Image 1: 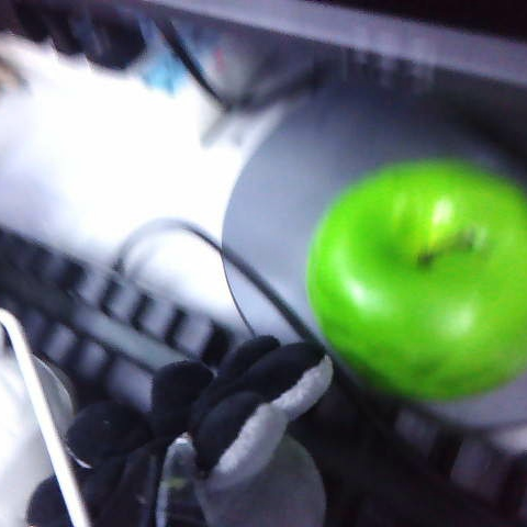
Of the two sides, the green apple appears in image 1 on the right.
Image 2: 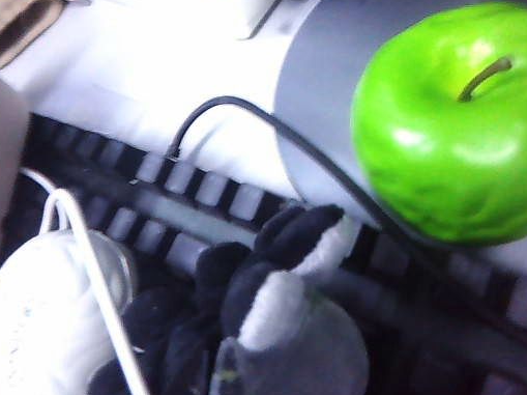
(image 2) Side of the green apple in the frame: right.
